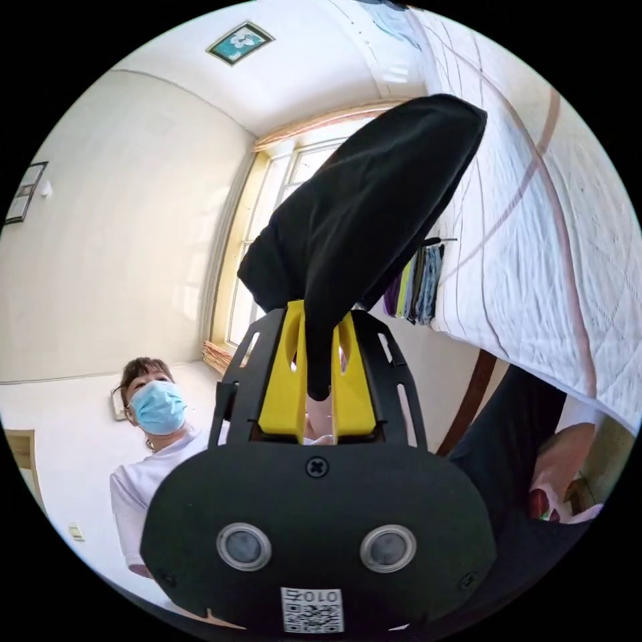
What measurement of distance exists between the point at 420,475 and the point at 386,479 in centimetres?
1.1

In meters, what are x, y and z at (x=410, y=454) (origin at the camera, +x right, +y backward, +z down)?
(0.027, -0.046, 0.039)

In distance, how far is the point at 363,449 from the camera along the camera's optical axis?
4.9 cm

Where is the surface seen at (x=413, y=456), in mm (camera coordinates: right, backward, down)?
(28, -45, 40)

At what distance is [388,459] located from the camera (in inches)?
1.79

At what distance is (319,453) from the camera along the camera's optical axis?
0.048m

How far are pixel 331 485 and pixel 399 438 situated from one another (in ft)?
0.097

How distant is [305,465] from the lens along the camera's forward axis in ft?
0.148

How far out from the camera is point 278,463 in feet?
0.147

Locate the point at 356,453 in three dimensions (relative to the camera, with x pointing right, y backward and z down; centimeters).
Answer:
(1.0, -4.8, 3.7)

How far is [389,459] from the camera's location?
0.149 ft

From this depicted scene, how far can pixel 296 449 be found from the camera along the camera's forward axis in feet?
0.159

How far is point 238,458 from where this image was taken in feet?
0.148

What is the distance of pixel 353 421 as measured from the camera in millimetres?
62
